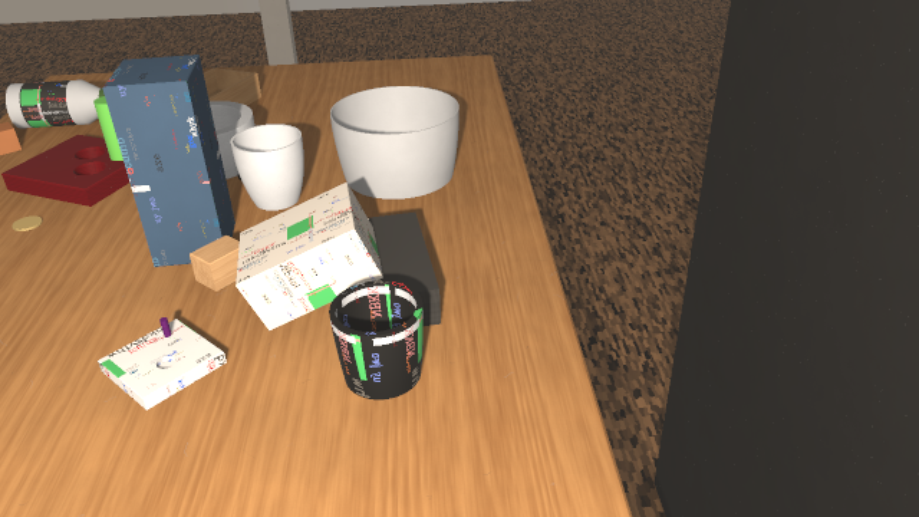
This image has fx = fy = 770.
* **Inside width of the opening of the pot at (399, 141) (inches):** 4.8 in
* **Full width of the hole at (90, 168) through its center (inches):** 1.2 in
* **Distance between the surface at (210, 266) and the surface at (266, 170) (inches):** 4.9 in
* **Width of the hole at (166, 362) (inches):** 0.5 in
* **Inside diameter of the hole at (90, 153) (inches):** 1.2 in
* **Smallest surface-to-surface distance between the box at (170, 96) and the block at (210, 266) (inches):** 0.2 in
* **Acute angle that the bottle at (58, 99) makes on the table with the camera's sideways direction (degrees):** 5°
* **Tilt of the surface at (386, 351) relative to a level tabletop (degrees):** 87°
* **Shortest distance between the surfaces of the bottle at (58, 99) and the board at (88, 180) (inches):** 2.2 in
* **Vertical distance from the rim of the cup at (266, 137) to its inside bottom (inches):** 2.4 in
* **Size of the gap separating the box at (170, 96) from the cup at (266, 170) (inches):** 0.8 in
